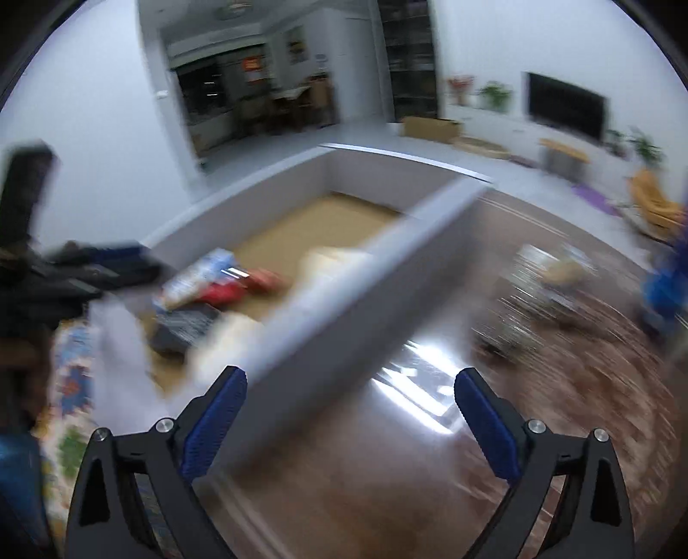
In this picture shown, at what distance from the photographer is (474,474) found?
0.162 metres

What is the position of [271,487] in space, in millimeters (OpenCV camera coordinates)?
(-65, 165, 177)

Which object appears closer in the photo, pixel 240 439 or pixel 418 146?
pixel 240 439

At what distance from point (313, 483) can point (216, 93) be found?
498.7 centimetres

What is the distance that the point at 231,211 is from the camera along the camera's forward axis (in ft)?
1.152

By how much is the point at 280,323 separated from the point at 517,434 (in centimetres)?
15.1

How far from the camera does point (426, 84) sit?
8.045 ft

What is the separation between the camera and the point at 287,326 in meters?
0.171

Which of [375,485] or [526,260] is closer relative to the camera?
[375,485]

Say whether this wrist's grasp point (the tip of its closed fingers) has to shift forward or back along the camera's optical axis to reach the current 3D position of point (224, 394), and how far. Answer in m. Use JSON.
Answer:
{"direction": "back", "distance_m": 0.041}

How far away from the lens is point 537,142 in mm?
1830

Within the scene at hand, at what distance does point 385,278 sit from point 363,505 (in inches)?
7.36

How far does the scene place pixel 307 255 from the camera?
0.368m

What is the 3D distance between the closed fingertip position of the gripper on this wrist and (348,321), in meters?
0.078

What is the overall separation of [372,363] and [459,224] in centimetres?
17.3

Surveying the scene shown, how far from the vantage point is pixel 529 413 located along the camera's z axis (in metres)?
0.185

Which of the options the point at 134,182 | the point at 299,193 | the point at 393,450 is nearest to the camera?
the point at 393,450

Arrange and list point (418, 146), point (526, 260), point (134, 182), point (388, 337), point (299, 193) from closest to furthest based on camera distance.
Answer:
point (388, 337), point (526, 260), point (299, 193), point (134, 182), point (418, 146)

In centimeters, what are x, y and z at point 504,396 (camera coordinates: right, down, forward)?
(14.6, 9.4, 20.3)

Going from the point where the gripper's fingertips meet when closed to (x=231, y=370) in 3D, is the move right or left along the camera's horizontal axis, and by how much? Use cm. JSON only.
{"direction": "left", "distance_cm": 5.1}

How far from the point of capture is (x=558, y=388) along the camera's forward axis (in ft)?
0.624

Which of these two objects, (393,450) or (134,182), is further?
(134,182)

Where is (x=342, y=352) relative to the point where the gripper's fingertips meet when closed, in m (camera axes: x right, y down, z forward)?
(-0.005, 0.012, 0.096)

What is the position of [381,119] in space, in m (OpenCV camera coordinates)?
(0.555, -2.851, 3.583)

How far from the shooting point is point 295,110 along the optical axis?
3384 mm

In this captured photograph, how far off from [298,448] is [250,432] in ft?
0.151

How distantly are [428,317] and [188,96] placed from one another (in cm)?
480.5
